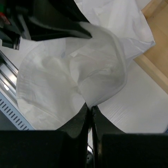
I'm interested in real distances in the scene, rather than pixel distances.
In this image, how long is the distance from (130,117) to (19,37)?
0.395 m

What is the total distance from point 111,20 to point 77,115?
437mm

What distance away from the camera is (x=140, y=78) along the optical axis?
1.458 ft

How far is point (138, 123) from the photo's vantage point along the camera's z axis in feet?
1.440

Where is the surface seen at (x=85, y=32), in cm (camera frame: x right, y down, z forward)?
(0.2, -6.5, 17.1)

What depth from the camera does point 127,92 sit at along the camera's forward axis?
0.445 m

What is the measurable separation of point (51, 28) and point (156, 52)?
0.421 m

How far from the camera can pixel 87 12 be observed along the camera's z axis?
46.4cm

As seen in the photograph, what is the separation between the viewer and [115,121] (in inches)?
17.44

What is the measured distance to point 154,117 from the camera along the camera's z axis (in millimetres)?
437

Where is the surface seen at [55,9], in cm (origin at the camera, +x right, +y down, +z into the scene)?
(-2.5, -6.5, 12.1)

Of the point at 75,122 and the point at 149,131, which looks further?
the point at 149,131

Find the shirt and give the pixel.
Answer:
(97, 70)

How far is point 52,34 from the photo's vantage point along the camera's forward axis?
0.544ft

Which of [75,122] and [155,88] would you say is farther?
[155,88]

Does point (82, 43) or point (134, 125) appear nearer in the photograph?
point (82, 43)

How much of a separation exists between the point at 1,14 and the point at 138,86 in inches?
16.71

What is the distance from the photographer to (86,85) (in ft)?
0.472
